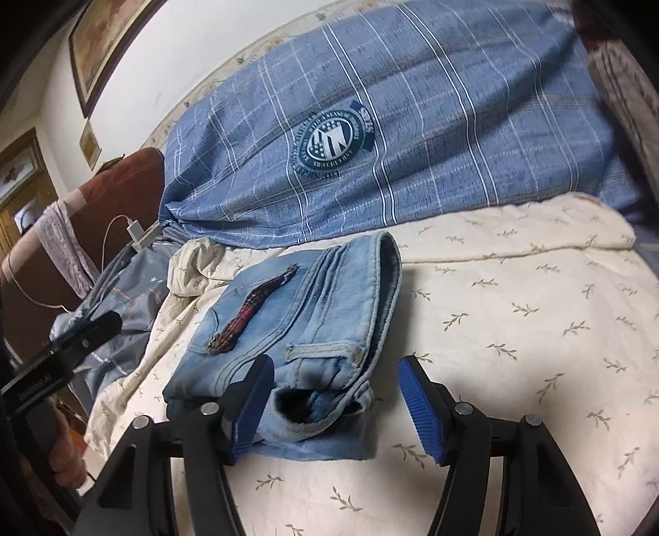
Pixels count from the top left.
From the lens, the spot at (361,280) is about 20 cm away.
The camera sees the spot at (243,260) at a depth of 47 cm.
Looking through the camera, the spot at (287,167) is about 40 cm away.
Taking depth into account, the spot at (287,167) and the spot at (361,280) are 30 cm apart.
